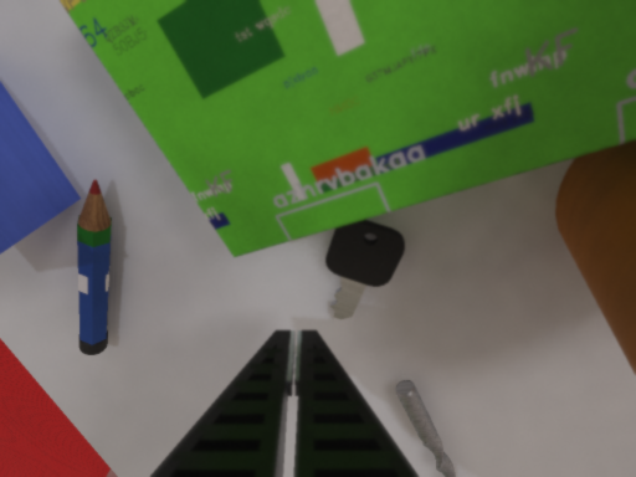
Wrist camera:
**How far apart, point to point, are pixel (381, 406) and the box seen at (362, 98)?**
13.1 cm

**Compute the depth of the pencil seen at (93, 271) in camera coordinates.**
13.2 cm

**Which is closer: the key seen at (362, 261), the box seen at (362, 98)?**
the box

**Need depth of pixel (107, 429) from the camera.**
22.5 cm

**between pixel (314, 295) and pixel (381, 406) which is further from camera**
pixel (381, 406)

**From this vantage point, how far off is pixel (62, 339)?**
18.0 cm

